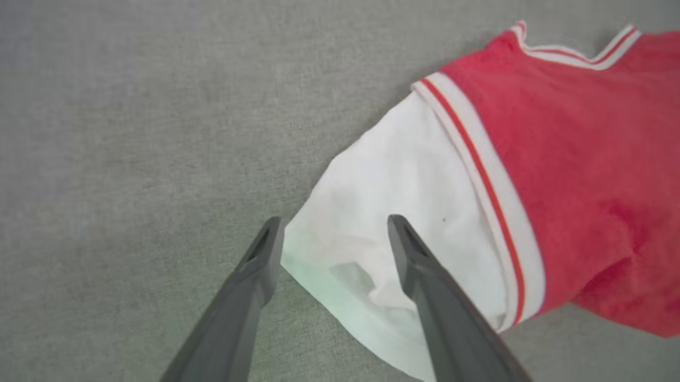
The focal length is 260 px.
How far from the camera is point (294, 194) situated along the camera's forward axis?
0.482 ft

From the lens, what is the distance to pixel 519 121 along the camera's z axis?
16.5 centimetres

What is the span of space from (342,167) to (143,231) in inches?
4.32

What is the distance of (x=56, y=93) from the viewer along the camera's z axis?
0.475 feet

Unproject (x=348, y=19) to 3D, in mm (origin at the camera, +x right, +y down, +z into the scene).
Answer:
(7, -120, 185)

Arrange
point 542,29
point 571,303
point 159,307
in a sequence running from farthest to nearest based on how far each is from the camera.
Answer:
point 542,29
point 571,303
point 159,307

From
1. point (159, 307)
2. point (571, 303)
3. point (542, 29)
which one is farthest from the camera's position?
point (542, 29)

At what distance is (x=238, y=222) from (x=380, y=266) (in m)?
0.078

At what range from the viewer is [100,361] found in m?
0.118

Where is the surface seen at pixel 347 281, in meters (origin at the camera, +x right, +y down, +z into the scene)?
(0.005, 0.051, 0.138)

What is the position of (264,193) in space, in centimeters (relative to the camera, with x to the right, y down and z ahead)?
(-4.1, 0.4, 14.5)

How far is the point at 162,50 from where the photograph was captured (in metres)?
0.160

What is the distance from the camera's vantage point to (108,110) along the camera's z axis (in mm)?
145

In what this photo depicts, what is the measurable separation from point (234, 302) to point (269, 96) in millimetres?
127

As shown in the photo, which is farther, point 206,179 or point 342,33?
point 342,33

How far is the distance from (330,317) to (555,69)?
23.9cm

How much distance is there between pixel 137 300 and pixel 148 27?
166 millimetres

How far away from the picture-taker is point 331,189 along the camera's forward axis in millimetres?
145

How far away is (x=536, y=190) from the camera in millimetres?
156

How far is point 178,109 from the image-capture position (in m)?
0.151

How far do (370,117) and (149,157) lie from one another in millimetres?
129

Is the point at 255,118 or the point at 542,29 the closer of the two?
the point at 255,118
